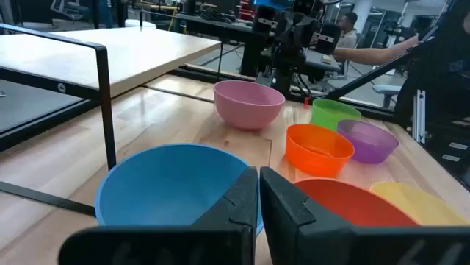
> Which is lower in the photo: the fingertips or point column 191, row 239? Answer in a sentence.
Point column 191, row 239 is lower in the photo.
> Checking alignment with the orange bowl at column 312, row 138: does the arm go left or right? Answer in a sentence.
Relative to my fingers, the orange bowl at column 312, row 138 is on my right.
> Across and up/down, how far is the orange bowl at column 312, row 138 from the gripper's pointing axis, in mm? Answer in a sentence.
In the end effector's frame, pointing the fingers straight at the orange bowl at column 312, row 138 calls for a shift of 136mm right and 111mm down.
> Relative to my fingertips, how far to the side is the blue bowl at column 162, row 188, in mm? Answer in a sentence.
The sideways correction needed to align the end effector with the blue bowl at column 162, row 188 is 95mm left.
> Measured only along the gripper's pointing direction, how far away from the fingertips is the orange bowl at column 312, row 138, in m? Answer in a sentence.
Counting only the direction the gripper points, the orange bowl at column 312, row 138 is ahead of the jaw tips by 0.340m.
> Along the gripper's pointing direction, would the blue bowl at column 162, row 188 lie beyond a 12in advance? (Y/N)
N.
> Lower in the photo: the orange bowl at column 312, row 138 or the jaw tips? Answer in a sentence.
The jaw tips are lower in the photo.
